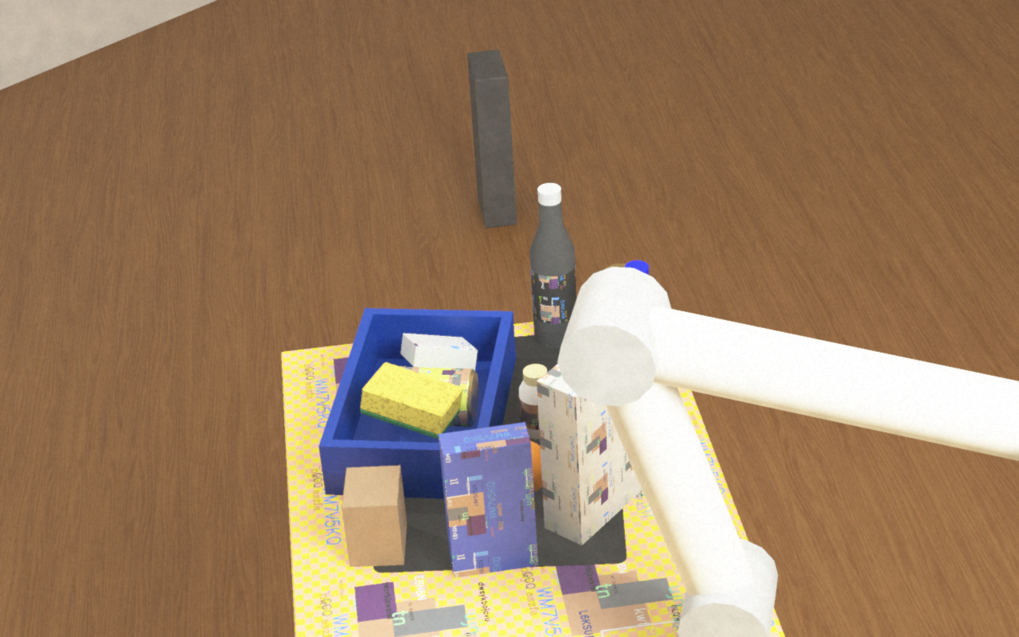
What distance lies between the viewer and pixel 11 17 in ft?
17.066

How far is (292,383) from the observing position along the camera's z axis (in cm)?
235.2

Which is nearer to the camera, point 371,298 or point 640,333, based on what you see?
point 640,333

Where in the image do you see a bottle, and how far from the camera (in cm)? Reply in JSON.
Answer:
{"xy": [552, 271], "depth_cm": 231.9}

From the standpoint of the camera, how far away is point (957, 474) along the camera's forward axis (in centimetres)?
353.7

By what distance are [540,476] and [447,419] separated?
137 millimetres

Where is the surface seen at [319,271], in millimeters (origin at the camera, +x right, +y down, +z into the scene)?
(-464, -114, 4307)

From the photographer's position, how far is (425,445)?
210.1cm

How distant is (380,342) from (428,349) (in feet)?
0.466

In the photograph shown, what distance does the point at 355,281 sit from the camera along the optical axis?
13.983ft

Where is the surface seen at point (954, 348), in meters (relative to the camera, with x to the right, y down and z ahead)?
(0.984, 0.066, 3.898)

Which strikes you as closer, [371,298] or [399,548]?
[399,548]

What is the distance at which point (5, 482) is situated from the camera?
3680mm

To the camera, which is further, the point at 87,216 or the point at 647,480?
the point at 87,216

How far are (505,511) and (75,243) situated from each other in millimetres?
2774

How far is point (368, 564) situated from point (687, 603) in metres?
0.437

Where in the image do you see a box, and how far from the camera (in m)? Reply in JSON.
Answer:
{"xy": [489, 499], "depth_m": 1.959}

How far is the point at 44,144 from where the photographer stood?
4950 mm

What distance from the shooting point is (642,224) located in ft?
14.483
